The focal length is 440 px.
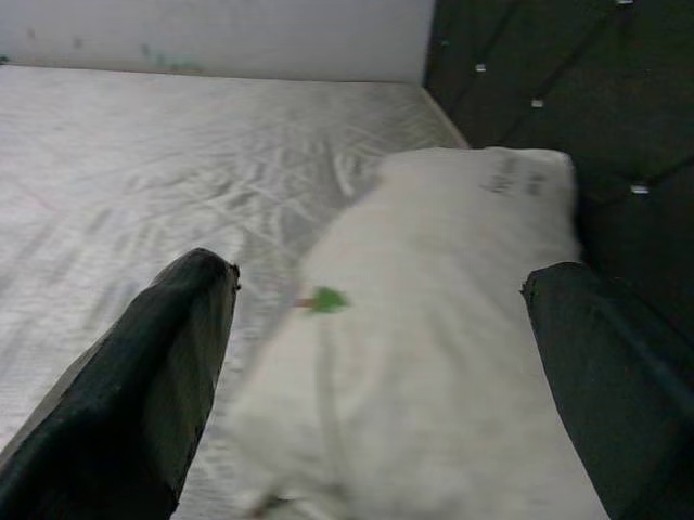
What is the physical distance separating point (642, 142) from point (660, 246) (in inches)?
5.01

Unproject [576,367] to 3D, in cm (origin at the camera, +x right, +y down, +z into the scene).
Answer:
(4.3, 2.1, 8.3)

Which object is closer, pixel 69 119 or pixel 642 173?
pixel 642 173

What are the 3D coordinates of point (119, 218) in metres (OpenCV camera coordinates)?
(-0.363, -0.059, 0.699)

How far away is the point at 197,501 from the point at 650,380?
1.335 ft

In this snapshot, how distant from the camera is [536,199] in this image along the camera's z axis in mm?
524

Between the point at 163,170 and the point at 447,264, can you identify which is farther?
the point at 163,170

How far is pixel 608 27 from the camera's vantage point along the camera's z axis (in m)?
0.580

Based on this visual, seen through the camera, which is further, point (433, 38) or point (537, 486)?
point (433, 38)

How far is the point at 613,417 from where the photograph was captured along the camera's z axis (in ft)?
0.237

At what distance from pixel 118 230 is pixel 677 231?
2.420ft

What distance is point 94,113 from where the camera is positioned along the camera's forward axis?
1.020 m

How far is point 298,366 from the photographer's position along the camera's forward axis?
0.355m

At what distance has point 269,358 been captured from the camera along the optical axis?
1.238 ft

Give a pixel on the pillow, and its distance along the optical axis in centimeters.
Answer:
(434,347), 34.1 centimeters

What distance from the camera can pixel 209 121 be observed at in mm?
1032

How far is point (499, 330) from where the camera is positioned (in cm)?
35.3

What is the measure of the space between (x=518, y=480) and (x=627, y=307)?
0.853 feet
